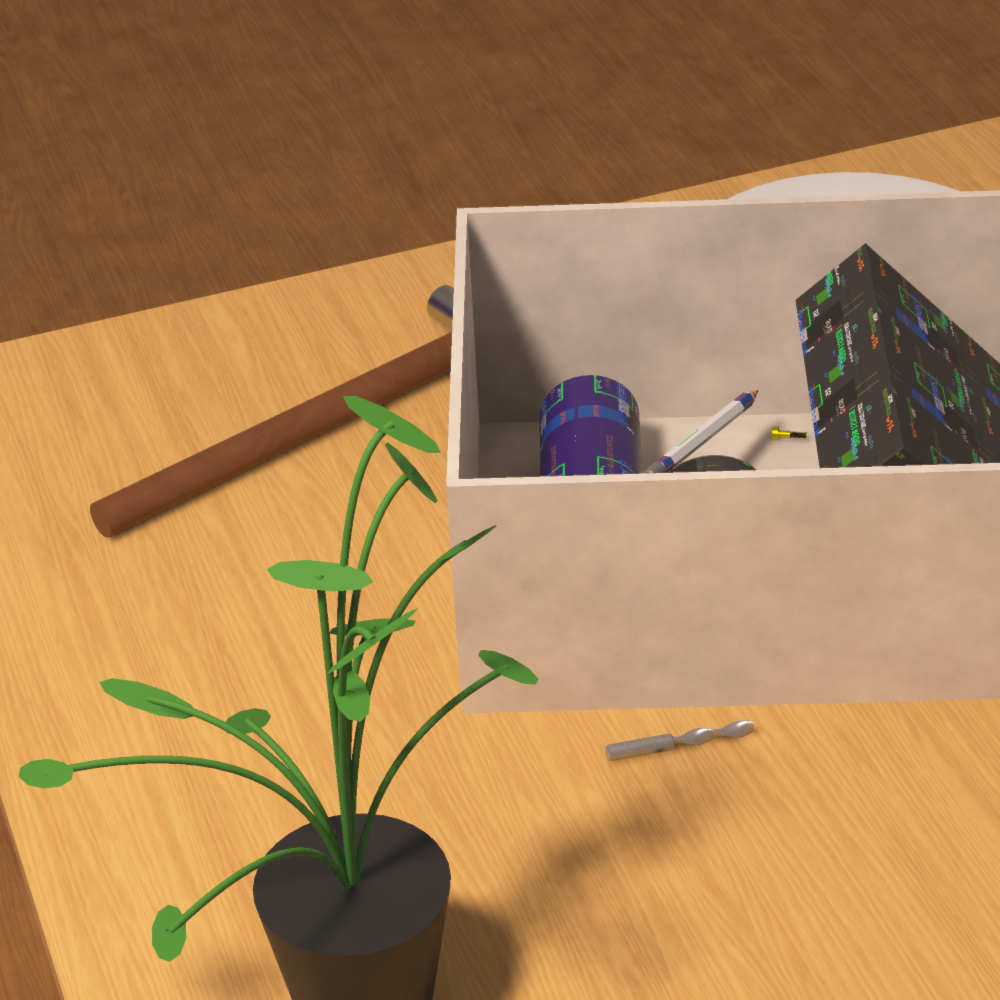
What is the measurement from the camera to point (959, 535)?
154.9 cm

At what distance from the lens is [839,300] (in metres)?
1.72

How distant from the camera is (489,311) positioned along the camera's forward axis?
1809 millimetres

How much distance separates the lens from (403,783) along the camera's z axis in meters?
1.59

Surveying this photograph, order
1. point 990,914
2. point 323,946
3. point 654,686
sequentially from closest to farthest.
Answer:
1. point 323,946
2. point 990,914
3. point 654,686

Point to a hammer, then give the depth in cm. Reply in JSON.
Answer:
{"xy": [278, 431], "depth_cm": 183.4}

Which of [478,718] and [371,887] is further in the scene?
[478,718]

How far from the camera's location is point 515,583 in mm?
1572

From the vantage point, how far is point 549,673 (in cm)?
161.4

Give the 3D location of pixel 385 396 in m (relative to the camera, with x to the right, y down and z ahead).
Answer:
(-0.079, -0.071, 1.878)

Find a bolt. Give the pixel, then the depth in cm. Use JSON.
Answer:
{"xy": [786, 434], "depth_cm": 182.9}

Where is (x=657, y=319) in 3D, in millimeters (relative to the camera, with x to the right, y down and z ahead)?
(105, -120, 1812)

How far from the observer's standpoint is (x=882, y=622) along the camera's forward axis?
1.59 metres

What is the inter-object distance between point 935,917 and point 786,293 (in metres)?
0.48

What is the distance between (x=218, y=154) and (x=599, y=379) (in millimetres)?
1899

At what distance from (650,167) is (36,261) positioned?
0.79m

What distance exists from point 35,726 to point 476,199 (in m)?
1.92

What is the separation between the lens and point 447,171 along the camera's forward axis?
3535 millimetres

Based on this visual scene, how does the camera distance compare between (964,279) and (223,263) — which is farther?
(223,263)
